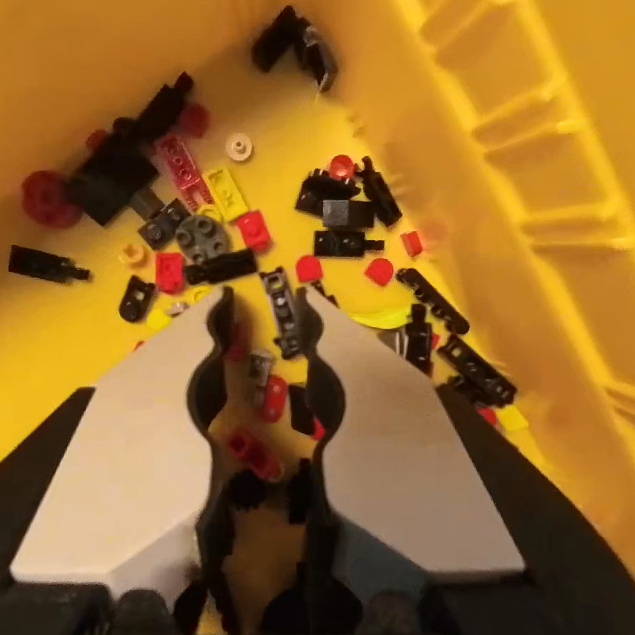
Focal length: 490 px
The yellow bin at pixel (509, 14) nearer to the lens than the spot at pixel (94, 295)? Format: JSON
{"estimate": true}

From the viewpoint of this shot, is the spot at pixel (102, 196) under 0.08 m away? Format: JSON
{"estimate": false}

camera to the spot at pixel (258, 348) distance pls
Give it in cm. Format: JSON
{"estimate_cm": 15.8}

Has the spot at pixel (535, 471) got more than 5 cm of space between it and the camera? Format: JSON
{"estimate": true}

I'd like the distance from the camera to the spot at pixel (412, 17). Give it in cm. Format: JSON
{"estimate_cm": 10.7}

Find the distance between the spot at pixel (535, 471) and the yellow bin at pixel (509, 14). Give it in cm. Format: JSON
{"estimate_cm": 7.5}

